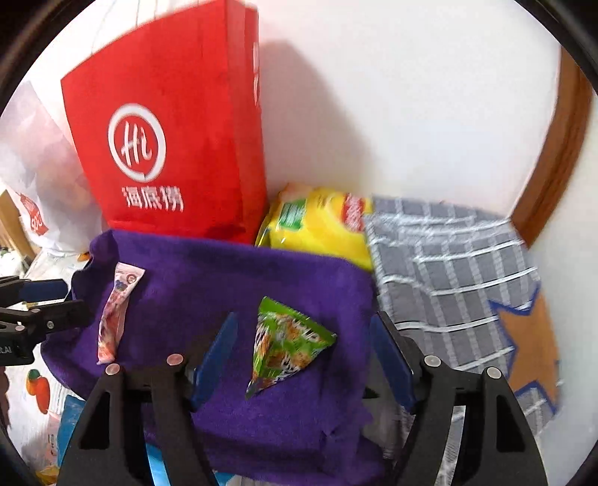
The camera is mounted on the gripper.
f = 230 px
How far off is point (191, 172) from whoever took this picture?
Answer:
18 cm
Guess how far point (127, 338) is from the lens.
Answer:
18 cm
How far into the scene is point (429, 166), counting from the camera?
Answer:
28 cm
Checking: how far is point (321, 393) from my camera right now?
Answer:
16 cm
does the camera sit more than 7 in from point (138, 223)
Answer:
Yes
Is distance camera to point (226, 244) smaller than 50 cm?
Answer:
Yes
